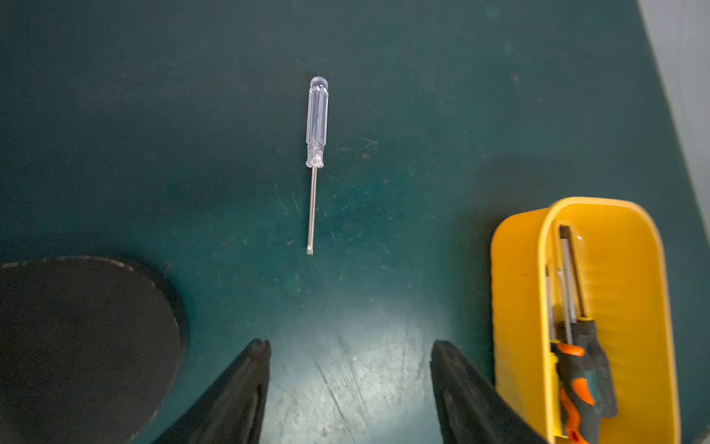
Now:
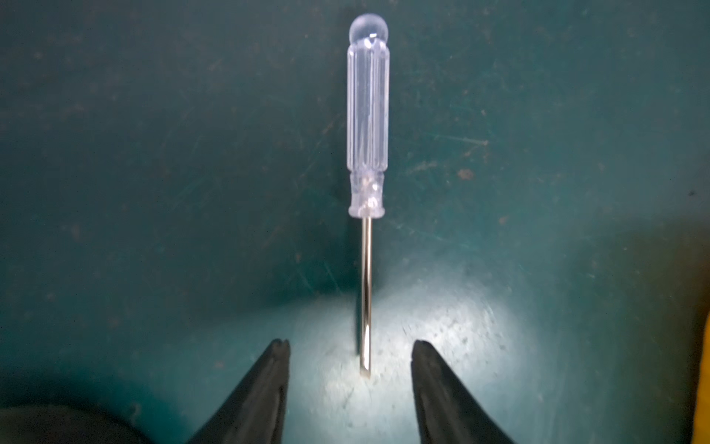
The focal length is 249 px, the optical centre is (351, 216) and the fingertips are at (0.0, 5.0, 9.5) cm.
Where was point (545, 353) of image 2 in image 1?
[410, 257]
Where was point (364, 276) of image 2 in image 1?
[312, 198]
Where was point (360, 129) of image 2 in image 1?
[313, 124]
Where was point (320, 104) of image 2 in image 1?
[293, 113]
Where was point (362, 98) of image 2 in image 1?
[315, 111]
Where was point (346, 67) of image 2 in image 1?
[308, 97]
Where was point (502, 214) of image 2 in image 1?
[385, 178]
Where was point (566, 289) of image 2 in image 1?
[419, 222]
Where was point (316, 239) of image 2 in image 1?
[287, 178]
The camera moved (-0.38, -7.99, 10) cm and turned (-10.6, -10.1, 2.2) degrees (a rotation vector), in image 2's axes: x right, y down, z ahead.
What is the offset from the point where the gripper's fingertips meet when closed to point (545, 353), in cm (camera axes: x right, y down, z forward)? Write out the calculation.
Match in image 1: (410, 257)
Lens distortion: small
With the camera's turn undone = (410, 257) rotated by (10.6, 10.1, -2.2) degrees = (459, 208)
Parallax in y = 208 - 353 = -145 px
Pixels from centre = 208 - 216 = -8 px
Depth = (focal length × move down - pixels from centre × move ahead) / parallax = (249 × (-7.99) - (-8) × 10) / (-145) = (-1989.51 - (-80)) / (-145) = -1909.51 / (-145) = 13.2 cm
Right of the camera ≈ 10.3 cm
Down from the camera ≈ 6.9 cm
Offset = (right, down, depth) - fingertips = (10.3, 6.9, 13.2) - (0.0, 5.0, 9.5) = (10.3, 1.9, 3.7) cm
Would the fingertips close on that exact spot? no
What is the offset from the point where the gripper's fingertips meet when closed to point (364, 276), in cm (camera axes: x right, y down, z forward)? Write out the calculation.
Match in image 1: (312, 198)
Lens distortion: small
With the camera's turn undone = (312, 198) rotated by (10.6, 10.1, -2.2) degrees = (354, 152)
Parallax in y = 152 - 276 = -124 px
Pixels from centre = 152 - 216 = -64 px
Depth = (focal length × move down - pixels from centre × move ahead) / parallax = (249 × (-7.99) - (-64) × 10) / (-124) = (-1989.51 - (-640)) / (-124) = -1349.51 / (-124) = 10.9 cm
Right of the camera = (x - centre x) × depth / focal length = (364 - 351) × 10.9 / 249 = 0.6 cm
Down from the camera = (y - centre y) × depth / focal length = (276 - 216) × 10.9 / 249 = 2.6 cm
Offset = (right, down, depth) - fingertips = (0.6, 2.6, 10.9) - (0.0, 5.0, 9.5) = (0.6, -2.4, 1.4) cm
Would the fingertips close on that exact spot? no
